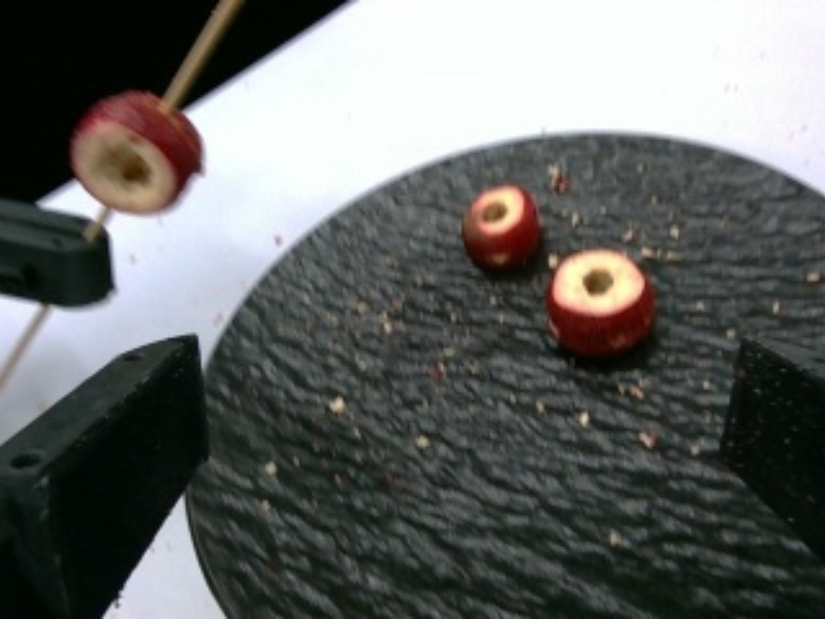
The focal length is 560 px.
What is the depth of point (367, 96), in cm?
38.0
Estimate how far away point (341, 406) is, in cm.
18.6
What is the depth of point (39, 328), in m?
0.31
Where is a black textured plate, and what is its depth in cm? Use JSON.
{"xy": [455, 473], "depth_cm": 15.6}
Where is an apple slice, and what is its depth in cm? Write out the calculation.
Location: (599, 297)
Opposite edges: (547, 301), (653, 301)
Size in the image = 653 - 547 = 106 px
True size ≈ 2.9 cm
Depth = focal length * true size / size in the image = 560 * 2.9 / 106 = 15.3 cm
